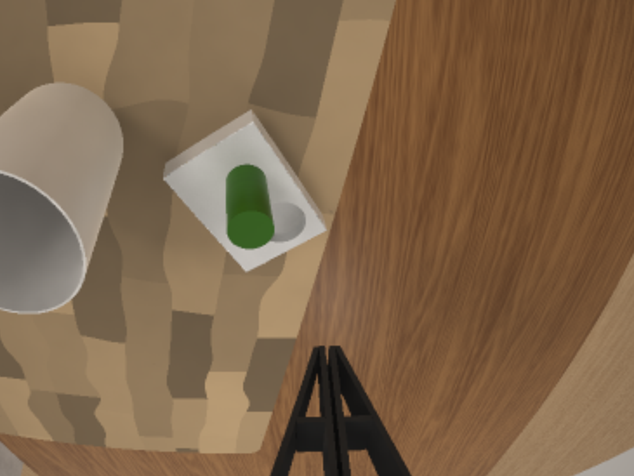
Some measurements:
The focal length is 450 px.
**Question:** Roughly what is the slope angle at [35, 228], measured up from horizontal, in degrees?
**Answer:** 89

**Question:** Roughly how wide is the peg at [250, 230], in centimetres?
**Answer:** 2.3

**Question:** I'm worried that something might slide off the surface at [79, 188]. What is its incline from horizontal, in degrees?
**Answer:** 90

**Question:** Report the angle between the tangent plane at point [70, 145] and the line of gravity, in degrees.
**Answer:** 1

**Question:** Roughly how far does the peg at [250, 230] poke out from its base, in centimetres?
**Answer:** 4.5

